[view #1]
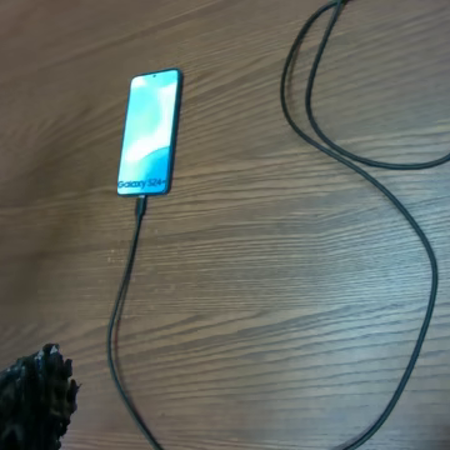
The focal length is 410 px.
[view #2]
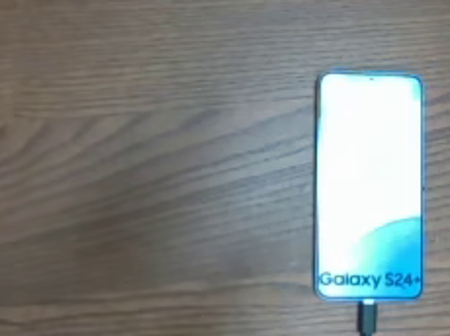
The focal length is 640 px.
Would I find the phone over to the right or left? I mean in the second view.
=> Right
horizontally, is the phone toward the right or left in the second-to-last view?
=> Left
